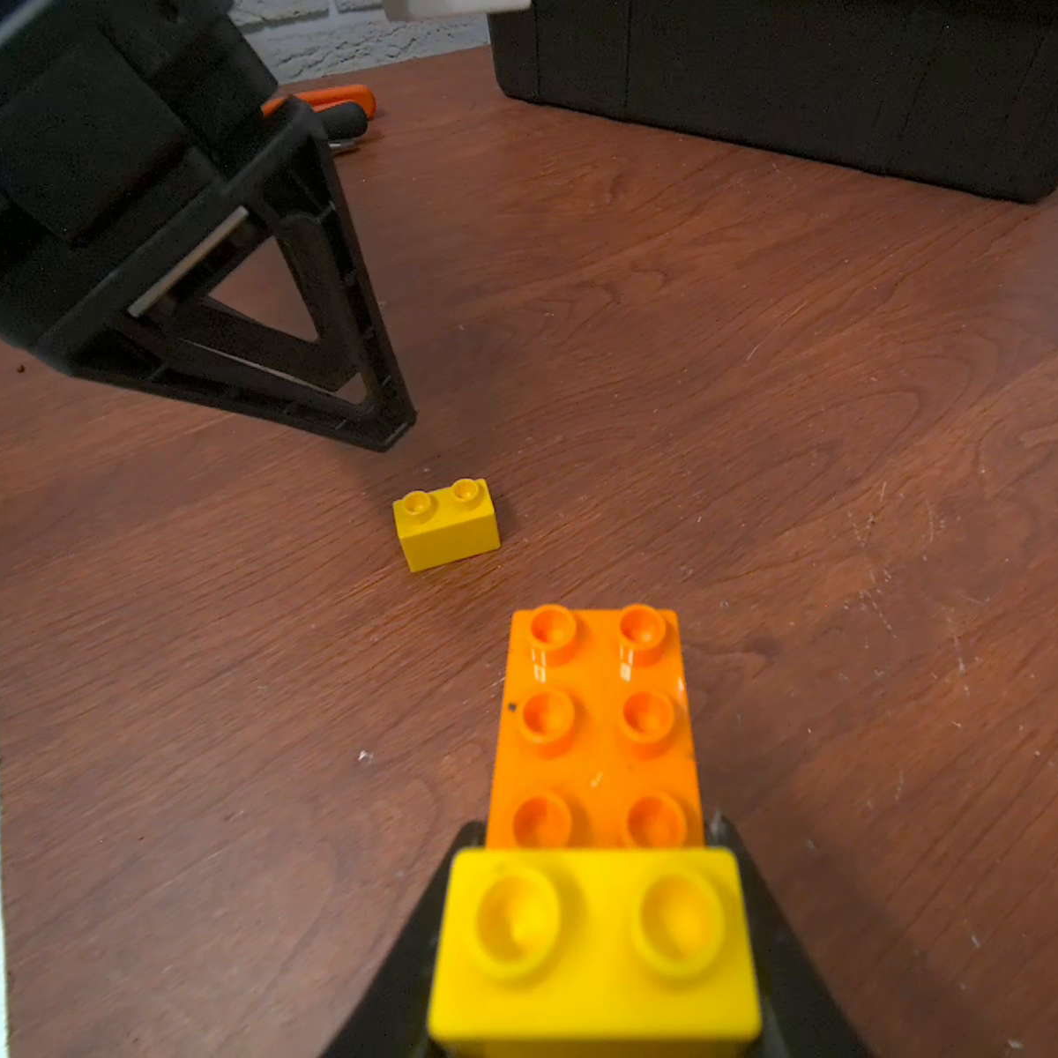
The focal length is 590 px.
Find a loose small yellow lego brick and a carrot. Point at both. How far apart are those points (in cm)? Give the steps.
Loose small yellow lego brick: pixel (445, 525), depth ≈ 18.6 cm
Carrot: pixel (595, 724), depth ≈ 8.9 cm
Offset in the image plane ≈ 5.5 cm
Depth offset = 18.6 - 8.9 = 9.7 cm
Total distance = √(offset in the image plane² + depth offset²) = √(5.5² + 9.7²) = 11.2 cm
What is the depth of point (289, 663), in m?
0.176
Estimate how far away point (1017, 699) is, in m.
0.176
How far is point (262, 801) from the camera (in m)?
0.154
